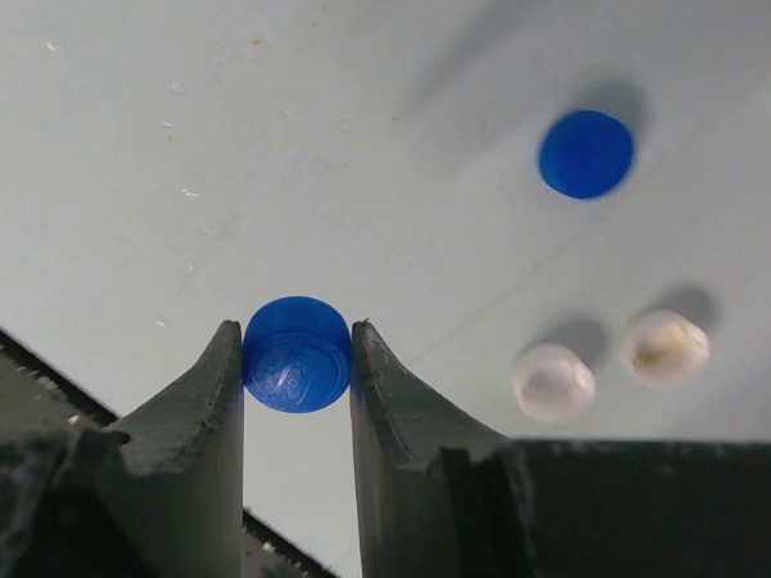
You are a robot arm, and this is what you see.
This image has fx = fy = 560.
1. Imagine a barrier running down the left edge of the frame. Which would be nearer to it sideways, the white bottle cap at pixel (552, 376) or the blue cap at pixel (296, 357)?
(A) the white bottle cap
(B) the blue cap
(B)
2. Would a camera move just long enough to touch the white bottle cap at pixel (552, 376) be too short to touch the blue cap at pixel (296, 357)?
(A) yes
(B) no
(B)
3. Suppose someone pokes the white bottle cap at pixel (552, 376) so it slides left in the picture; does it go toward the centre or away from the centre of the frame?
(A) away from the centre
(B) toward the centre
(B)
